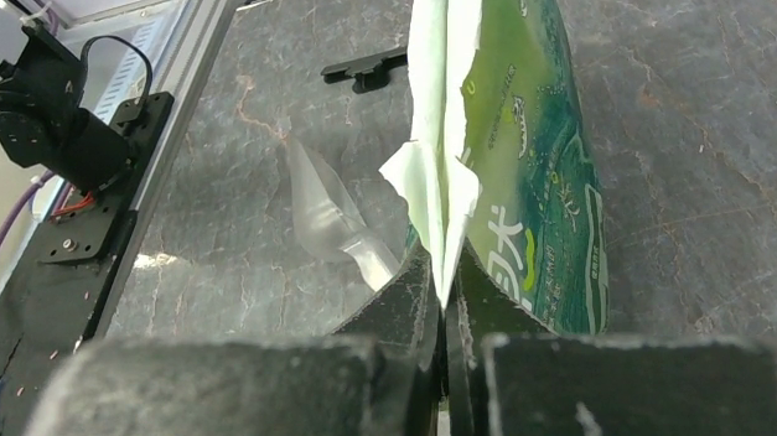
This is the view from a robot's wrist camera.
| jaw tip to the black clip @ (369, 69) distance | 14in |
